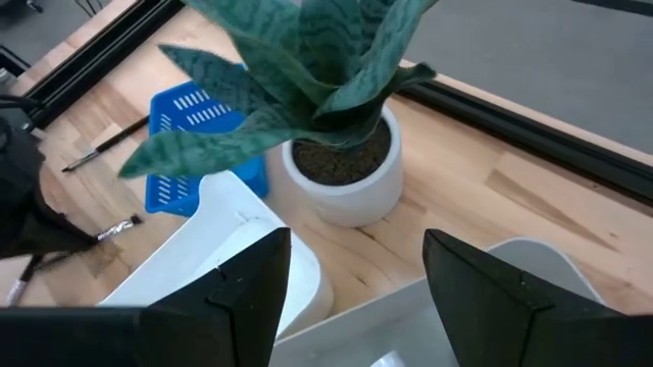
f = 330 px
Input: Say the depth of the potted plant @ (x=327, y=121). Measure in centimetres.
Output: Maybe 20.7 cm.
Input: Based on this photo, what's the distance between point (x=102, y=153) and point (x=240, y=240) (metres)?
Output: The distance is about 0.261 m.
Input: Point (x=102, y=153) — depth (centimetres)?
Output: The camera is 43.8 cm from point (x=102, y=153).
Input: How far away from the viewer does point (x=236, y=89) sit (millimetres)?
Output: Looks like 196 mm.
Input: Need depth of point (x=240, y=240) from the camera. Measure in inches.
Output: 12.8 in.
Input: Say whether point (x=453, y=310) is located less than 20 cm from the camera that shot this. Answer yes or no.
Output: yes
